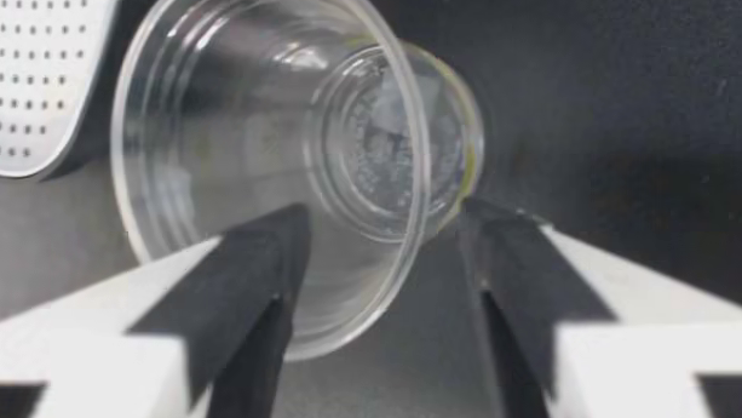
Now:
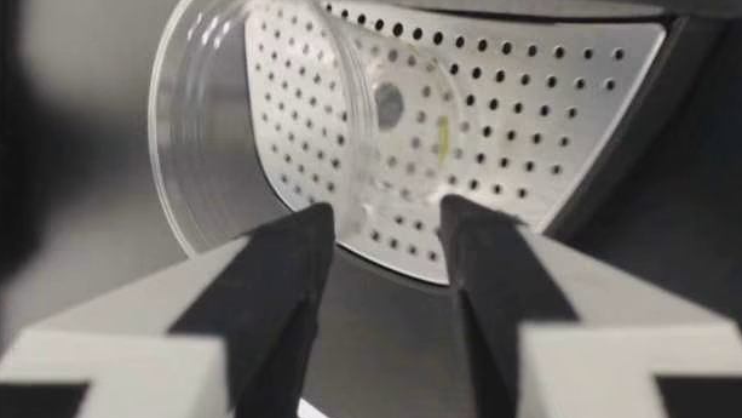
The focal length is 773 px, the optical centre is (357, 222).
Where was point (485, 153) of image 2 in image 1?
[36, 49]
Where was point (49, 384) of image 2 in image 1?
on the gripper
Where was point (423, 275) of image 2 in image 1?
[8, 171]
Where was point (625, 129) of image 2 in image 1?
[125, 11]
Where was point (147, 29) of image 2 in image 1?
out of view
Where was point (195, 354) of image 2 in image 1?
on the gripper
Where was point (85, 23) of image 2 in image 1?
out of view
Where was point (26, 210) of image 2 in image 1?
out of view
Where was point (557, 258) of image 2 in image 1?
on the gripper
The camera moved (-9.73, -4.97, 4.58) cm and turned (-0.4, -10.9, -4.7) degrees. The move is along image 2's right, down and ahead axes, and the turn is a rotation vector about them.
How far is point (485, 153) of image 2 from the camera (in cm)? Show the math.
Match in image 1: (36, 49)
Lens distortion: small
Corrected for the turn = (36, 49) rotated by (0.4, 10.9, 4.7) degrees = (211, 35)
Disparity in x = 211 − 485 = -274 px
Pixels from centre = 211 − 357 = -146 px
Depth = (focal length × move right − pixels from centre × move ahead) / disparity = (773 × (-9.73) − (-146) × 4.58) / (-274) = (-7521.29 − (-668.68)) / (-274) = -6852.61 / (-274) = 25.0 cm
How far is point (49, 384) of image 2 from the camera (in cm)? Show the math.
Match in image 1: it moves with the camera, so can't triangulate
Estimated depth ≈ 6.2 cm
